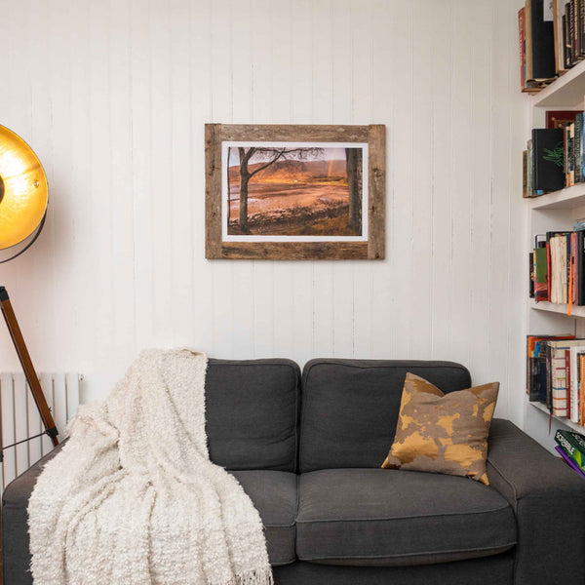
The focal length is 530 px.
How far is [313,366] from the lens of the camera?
7.85 feet

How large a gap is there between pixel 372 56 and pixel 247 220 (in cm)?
102

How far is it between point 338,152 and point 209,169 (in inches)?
25.2

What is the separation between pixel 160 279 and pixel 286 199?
0.74m

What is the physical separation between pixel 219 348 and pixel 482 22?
2072 mm

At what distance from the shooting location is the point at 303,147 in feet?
8.45

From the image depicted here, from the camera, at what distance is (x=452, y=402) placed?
2.16 meters

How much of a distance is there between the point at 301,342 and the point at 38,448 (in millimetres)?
1375

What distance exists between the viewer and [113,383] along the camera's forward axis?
8.69 feet

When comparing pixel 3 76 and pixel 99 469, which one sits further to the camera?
pixel 3 76

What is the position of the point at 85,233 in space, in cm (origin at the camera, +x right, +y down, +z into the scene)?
(-103, -29, 261)

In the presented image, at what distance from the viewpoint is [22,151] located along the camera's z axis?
2.27 meters

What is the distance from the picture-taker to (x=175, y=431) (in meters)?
2.20

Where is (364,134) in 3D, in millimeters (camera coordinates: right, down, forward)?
(351, -776, 2578)

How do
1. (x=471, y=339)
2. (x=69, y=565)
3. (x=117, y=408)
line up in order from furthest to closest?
(x=471, y=339) > (x=117, y=408) > (x=69, y=565)

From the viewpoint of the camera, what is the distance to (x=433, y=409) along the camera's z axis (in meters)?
2.16

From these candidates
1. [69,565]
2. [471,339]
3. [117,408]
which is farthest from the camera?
[471,339]

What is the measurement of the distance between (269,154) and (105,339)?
1.23 meters

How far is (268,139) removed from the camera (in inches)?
101

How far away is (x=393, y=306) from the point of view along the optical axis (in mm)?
2652

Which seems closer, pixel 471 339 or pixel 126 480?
pixel 126 480

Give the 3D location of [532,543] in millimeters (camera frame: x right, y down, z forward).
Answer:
(818, 855, 1792)
